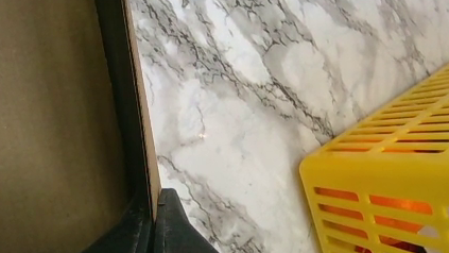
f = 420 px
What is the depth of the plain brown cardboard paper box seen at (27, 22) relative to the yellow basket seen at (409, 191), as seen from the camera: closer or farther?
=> Closer.
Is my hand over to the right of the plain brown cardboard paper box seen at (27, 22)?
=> Yes.
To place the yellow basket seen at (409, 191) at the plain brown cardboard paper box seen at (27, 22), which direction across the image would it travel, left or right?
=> Left.
